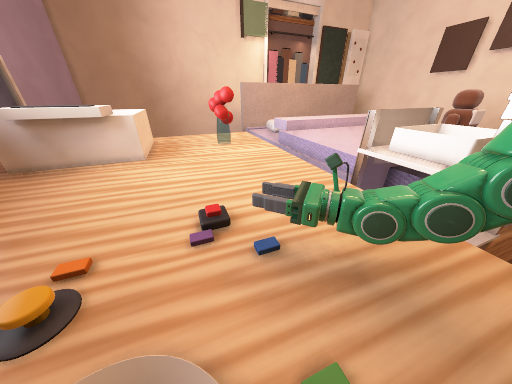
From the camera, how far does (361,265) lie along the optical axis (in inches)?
14.55

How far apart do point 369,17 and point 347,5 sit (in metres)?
0.561

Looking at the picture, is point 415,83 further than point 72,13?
Yes

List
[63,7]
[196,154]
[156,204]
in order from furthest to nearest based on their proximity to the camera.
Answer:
[63,7]
[196,154]
[156,204]

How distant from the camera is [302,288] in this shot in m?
0.326

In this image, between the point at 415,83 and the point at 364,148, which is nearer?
the point at 364,148

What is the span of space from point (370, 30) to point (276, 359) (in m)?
5.038

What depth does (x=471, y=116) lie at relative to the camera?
174.9cm

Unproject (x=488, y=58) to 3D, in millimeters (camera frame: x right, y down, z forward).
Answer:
(2818, -1618, 2250)

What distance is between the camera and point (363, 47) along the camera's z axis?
11.437ft

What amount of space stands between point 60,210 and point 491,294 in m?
1.012

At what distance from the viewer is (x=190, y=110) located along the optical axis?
3006mm

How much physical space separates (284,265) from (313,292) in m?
0.071

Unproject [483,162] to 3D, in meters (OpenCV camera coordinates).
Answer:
(0.312, -0.040, 0.254)

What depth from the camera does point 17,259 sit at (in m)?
0.384

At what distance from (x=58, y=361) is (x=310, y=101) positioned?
340.1 cm

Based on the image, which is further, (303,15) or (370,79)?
(370,79)

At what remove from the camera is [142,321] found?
279 mm

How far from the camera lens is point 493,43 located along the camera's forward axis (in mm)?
2155

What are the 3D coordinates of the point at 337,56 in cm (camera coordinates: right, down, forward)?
(151.7, -252.2, 345.5)

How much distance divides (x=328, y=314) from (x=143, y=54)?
344.6 cm

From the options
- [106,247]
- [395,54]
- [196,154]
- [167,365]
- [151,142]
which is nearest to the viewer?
[167,365]

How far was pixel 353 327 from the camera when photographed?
0.271m
